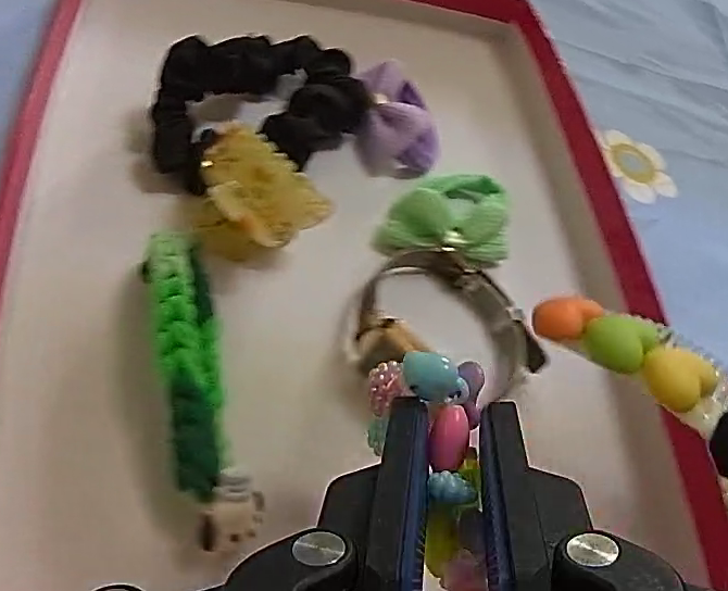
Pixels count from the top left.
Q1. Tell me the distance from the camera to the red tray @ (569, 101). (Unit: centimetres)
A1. 27.0 centimeters

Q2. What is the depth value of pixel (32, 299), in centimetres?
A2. 18.3 centimeters

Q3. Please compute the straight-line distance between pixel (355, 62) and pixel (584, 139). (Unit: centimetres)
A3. 10.2 centimeters

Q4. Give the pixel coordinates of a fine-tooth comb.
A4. I don't see a fine-tooth comb.

